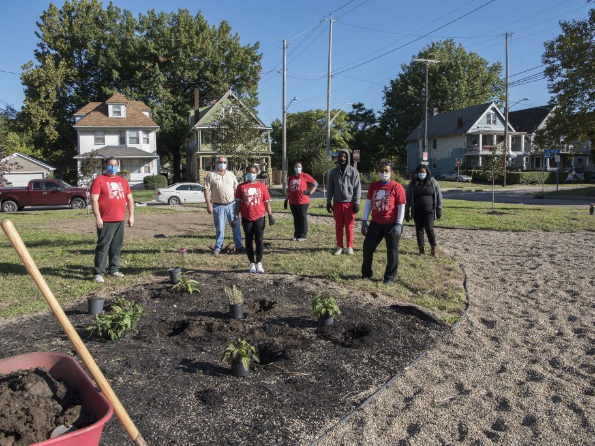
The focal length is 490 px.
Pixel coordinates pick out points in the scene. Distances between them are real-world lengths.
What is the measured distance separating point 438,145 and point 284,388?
213 ft

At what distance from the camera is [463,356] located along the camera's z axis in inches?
186

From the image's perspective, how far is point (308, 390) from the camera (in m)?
3.94

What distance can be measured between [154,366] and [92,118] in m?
45.9

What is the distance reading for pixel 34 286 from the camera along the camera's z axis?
722cm

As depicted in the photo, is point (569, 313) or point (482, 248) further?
point (482, 248)

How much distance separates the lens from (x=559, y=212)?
16973mm

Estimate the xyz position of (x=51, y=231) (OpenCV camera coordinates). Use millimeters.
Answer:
(-6815, 226, 13619)

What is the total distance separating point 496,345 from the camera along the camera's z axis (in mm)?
5026

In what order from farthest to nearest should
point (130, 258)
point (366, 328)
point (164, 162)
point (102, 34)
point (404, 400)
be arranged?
1. point (164, 162)
2. point (102, 34)
3. point (130, 258)
4. point (366, 328)
5. point (404, 400)

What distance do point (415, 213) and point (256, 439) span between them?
6.70m

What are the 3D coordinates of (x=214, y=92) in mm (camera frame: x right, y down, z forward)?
(-8723, -13840, 51917)

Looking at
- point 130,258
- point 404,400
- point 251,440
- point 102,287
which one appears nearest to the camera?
point 251,440

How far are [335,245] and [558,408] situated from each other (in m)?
6.78

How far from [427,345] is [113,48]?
52254mm

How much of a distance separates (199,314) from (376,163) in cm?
6529

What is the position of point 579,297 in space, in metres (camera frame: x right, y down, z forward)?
(3.87, 1.02, 6.71)

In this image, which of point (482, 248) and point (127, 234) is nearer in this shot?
point (482, 248)

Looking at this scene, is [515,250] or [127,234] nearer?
[515,250]

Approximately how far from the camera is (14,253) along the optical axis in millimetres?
9804

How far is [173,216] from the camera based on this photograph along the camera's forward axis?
59.2ft

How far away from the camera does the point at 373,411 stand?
147 inches

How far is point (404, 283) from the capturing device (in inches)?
288
